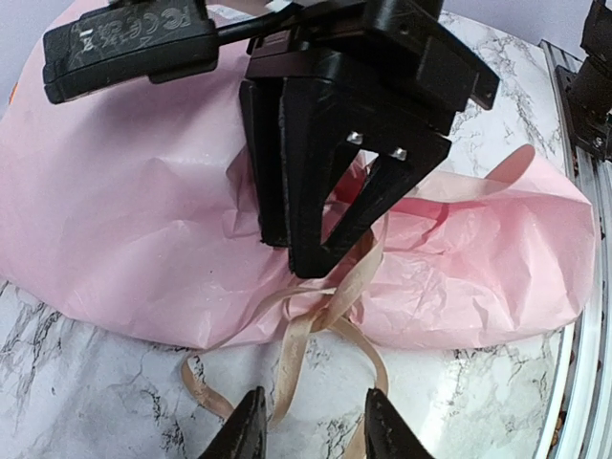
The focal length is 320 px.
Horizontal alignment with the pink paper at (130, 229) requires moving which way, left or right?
The answer is left.
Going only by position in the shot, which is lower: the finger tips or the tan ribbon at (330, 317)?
The finger tips are lower in the shot.
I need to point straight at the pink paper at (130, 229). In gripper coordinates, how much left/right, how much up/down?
It's 8.8cm left and 3.2cm up in the gripper's frame.
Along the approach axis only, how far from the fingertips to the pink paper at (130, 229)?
6.4cm forward.
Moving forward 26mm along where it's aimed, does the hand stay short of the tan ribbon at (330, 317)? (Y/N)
Y.
